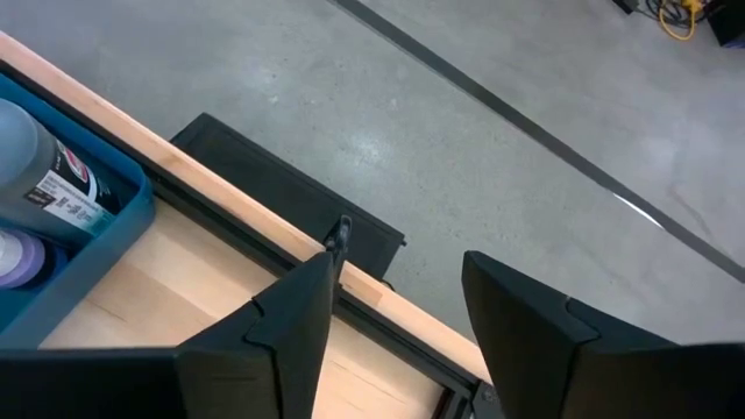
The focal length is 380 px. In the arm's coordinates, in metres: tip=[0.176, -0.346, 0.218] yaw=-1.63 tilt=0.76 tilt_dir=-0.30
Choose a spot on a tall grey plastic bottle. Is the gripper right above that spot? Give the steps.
Tall grey plastic bottle: at (42, 169)
Spot straight below the gripper: (325, 325)
Gap right in the picture ≈ -0.155 m
Gap up in the picture ≈ 0.061 m
Picture right, in the arm's axes = (cos(yaw), sin(yaw)) = (cos(-1.63), sin(-1.63)) = (-0.059, -0.998)
Picture up, in the arm's axes = (-sin(yaw), cos(yaw)) = (0.998, -0.059)
Move = gap right * picture right + gap up * picture up = -0.155 * (-0.059, -0.998) + 0.061 * (0.998, -0.059) = (0.070, 0.151) m
Target = tip + move = (0.176, -0.346) + (0.070, 0.151) = (0.246, -0.195) m
Distance to move = sqrt(0.070^2 + 0.151^2) = 0.166 m
Lined up (within 0.02 m)? 0.166 >= 0.02, so no
